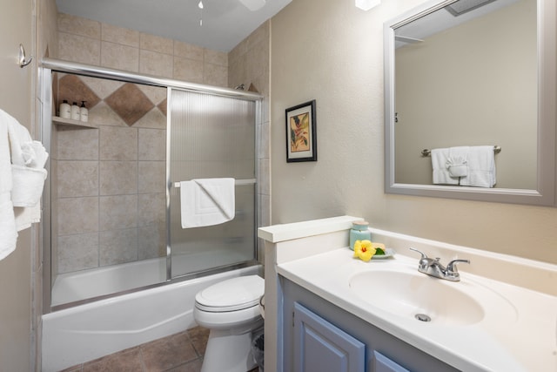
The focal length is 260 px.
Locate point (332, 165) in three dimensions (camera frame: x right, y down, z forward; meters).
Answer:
(0.34, -0.12, 1.61)

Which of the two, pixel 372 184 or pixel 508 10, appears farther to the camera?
pixel 372 184

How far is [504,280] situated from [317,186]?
3.44ft

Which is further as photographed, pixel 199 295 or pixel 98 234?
pixel 98 234

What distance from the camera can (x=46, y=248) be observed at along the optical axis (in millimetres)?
1499

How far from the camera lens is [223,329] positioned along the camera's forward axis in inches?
57.5

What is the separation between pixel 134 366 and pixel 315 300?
4.59 ft

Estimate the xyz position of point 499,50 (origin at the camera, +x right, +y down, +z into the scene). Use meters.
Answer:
(0.80, -0.49, 0.93)

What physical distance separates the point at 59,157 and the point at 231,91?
1536mm

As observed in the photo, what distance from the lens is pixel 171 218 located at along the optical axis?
1905 millimetres

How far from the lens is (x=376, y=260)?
3.74 ft

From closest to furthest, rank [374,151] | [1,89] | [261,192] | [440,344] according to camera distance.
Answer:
1. [440,344]
2. [1,89]
3. [374,151]
4. [261,192]

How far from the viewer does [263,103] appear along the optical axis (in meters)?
2.27

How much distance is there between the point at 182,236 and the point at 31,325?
90 centimetres

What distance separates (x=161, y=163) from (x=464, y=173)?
248cm

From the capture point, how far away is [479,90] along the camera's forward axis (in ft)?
3.22

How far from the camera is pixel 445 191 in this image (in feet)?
3.54

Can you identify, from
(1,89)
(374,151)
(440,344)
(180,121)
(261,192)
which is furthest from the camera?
(261,192)

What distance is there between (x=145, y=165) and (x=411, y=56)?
2361mm

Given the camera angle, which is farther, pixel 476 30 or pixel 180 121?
pixel 180 121

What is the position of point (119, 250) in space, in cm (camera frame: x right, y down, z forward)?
(-148, 60, 241)

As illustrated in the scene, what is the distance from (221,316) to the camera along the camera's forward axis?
140 centimetres

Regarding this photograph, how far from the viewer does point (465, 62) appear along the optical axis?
1021 mm
